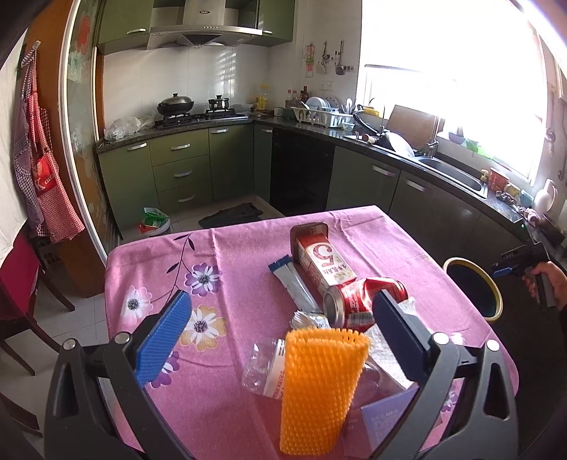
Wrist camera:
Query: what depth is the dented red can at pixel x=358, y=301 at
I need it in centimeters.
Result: approximately 24.8 cm
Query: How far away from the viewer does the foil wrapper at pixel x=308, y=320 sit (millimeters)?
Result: approximately 216 mm
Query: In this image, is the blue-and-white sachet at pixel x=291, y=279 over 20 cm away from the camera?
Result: yep
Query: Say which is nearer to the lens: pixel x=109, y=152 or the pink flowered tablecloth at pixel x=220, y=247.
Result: the pink flowered tablecloth at pixel x=220, y=247
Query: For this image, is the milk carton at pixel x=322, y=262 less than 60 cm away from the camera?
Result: yep
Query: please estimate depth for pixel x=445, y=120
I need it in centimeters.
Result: approximately 93.9 cm
